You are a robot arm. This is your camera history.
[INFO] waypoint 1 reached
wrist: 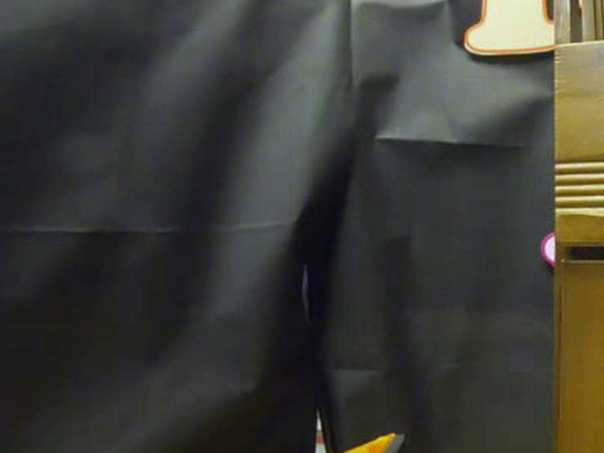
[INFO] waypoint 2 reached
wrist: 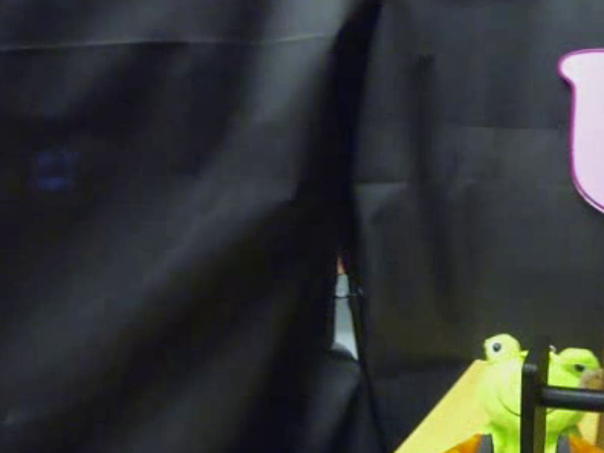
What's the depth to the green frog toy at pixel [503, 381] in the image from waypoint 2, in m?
0.505 m
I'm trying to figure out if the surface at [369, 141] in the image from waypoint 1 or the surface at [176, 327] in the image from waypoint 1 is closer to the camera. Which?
the surface at [176, 327] in the image from waypoint 1
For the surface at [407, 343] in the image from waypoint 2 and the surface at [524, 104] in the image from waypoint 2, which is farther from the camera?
the surface at [407, 343] in the image from waypoint 2
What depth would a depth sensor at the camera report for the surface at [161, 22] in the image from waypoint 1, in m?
0.540 m
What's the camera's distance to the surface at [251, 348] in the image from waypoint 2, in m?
0.600 m
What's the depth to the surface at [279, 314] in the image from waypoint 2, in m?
0.630 m
